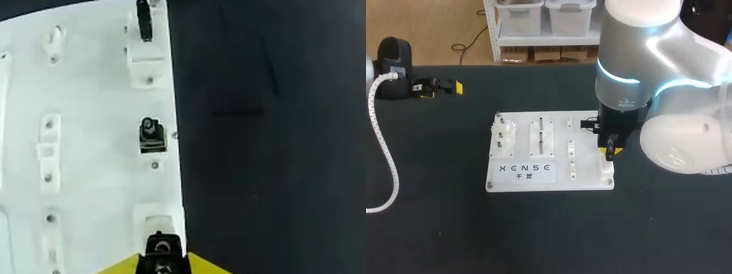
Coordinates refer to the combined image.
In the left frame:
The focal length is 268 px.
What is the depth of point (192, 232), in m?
0.188
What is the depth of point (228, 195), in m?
0.191
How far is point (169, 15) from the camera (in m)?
0.207
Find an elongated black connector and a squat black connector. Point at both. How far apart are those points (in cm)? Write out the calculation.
Elongated black connector: pixel (142, 21), depth ≈ 15.2 cm
Squat black connector: pixel (150, 134), depth ≈ 16.1 cm
Offset across the image ≈ 7.3 cm
Depth offset = 16.1 - 15.2 = 0.9 cm
Distance = √(offset across the image² + depth offset²) = √(7.3² + 0.9²) = 7.4 cm
